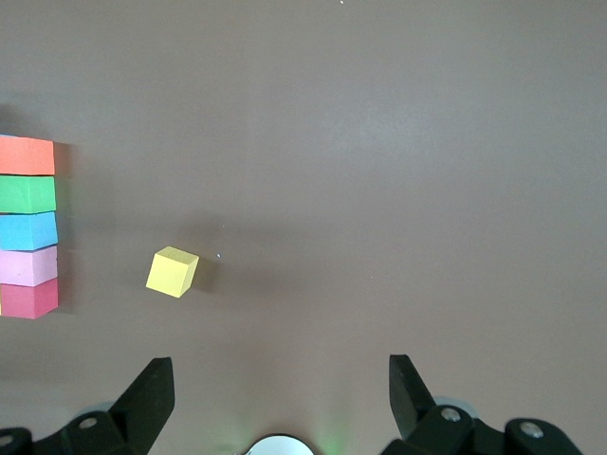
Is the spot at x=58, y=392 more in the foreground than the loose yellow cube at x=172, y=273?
Nope
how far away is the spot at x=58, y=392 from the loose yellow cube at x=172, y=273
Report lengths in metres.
~0.390 m
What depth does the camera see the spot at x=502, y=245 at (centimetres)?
~64.8 cm
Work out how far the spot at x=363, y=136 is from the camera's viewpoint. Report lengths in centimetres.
~62.5 cm
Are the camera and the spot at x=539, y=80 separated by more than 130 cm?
Nope
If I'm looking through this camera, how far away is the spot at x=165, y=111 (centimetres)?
~62.9 cm
